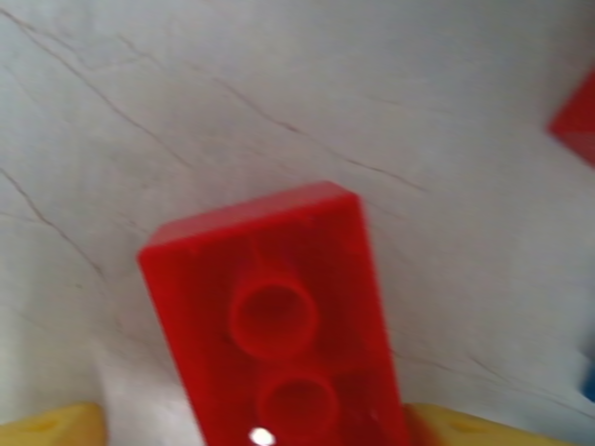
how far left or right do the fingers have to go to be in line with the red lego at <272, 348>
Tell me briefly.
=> Around 0.3 cm right.
